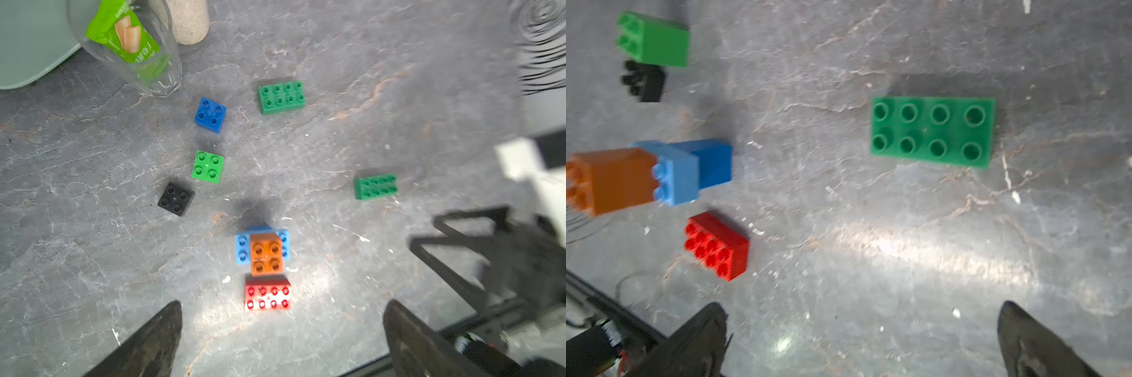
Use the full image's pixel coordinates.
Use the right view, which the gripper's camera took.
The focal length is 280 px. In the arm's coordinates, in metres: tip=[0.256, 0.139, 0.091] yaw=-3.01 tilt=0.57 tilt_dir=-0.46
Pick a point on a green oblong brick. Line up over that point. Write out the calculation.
Green oblong brick: pixel (932, 132)
Spot straight below the gripper: (930, 224)
Gap right in the image ≈ 0.004 m
Gap up in the image ≈ 0.055 m
Image right, in the arm's axes = (cos(yaw), sin(yaw)) = (cos(-3.01), sin(-3.01)) = (-0.991, -0.131)
Image up, in the arm's axes = (-sin(yaw), cos(yaw)) = (0.131, -0.991)
Move = gap right × image right + gap up × image up = 0.004 × (-0.991, -0.131) + 0.055 × (0.131, -0.991) = (0.003, -0.055) m
Target = tip + move = (0.256, 0.139) + (0.003, -0.055) = (0.259, 0.084) m
Distance to move = √(0.003² + (-0.055)²) = 0.055 m
Lined up before moving (within 0.02 m)? 0.055 ≥ 0.02, so no
